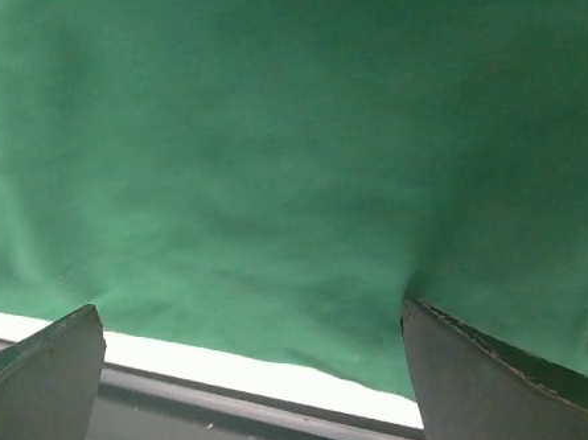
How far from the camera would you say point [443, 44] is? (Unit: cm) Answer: 12.1
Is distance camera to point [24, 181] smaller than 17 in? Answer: Yes
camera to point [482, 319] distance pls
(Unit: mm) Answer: 162
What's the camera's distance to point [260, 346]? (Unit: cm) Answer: 20.7
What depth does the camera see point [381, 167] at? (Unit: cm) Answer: 14.4
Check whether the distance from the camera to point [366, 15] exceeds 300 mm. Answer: No
